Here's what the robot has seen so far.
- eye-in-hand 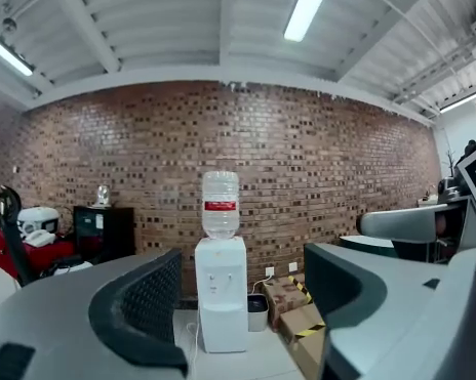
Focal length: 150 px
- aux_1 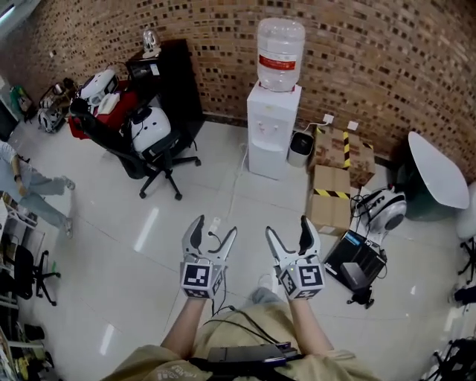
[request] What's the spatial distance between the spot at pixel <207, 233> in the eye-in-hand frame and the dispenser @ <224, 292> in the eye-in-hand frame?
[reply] The dispenser @ <224, 292> in the eye-in-hand frame lies at a distance from the spot at pixel <207, 233> in the eye-in-hand frame of about 0.4 m.
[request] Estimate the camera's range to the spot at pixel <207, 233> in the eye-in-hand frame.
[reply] The picture puts the spot at pixel <207, 233> in the eye-in-hand frame at a depth of 1.0 m.
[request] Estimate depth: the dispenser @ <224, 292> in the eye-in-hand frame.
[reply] The range from the camera to the dispenser @ <224, 292> in the eye-in-hand frame is 0.9 m.
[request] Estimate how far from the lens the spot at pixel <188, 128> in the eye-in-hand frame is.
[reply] The distance from the camera to the spot at pixel <188, 128> in the eye-in-hand frame comes out to 1.5 m.
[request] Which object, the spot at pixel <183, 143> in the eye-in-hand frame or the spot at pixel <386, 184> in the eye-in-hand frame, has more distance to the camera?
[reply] Of the spot at pixel <183, 143> in the eye-in-hand frame and the spot at pixel <386, 184> in the eye-in-hand frame, the one with the larger depth is the spot at pixel <386, 184> in the eye-in-hand frame.
